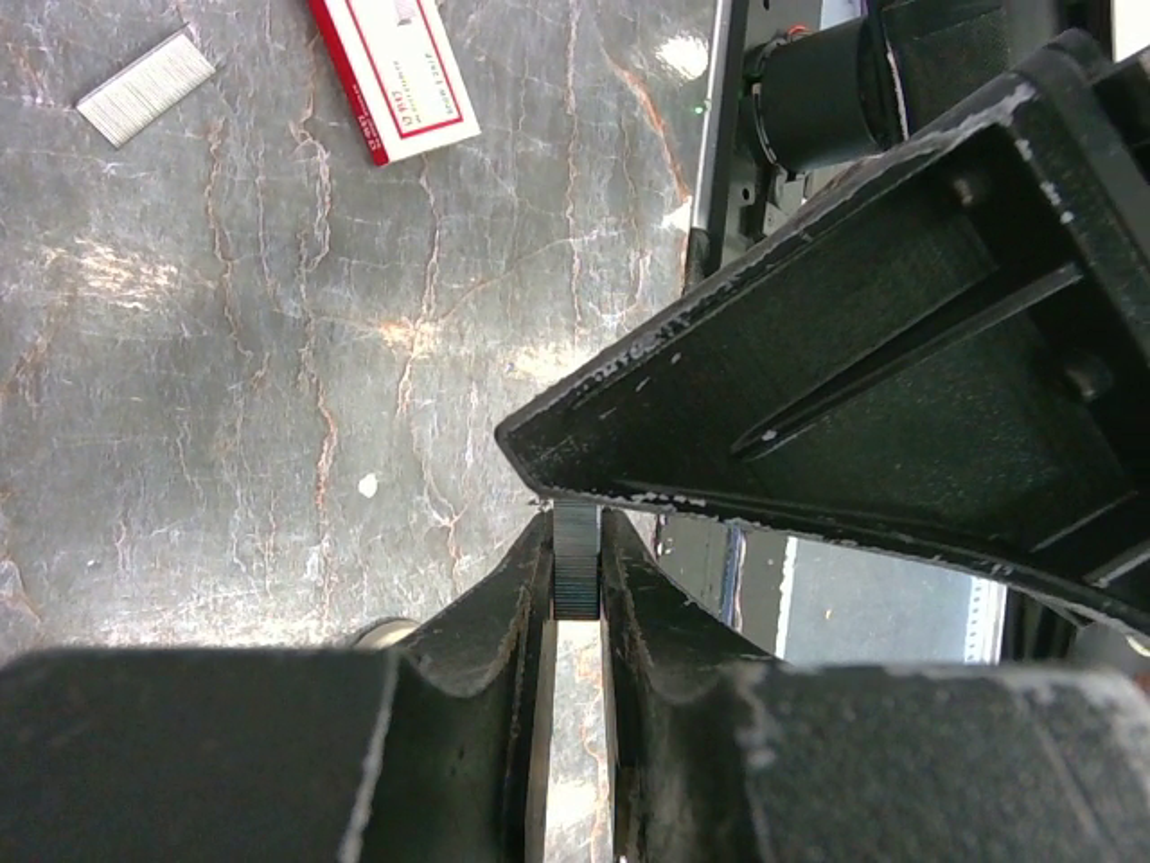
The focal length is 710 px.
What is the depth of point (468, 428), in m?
0.259
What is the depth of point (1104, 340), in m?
0.088
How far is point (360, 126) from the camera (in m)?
0.223
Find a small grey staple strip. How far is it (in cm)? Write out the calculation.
Pixel: (137, 94)
Opposite edges: (95, 127), (196, 48)
Apparent size = √((196 − 95)² + (127 − 48)²) = 128 px
Physical size ≈ 3.5 cm
Distance = focal length × physical size ÷ apparent size = 710 × 3.5 ÷ 128 = 19.4 cm
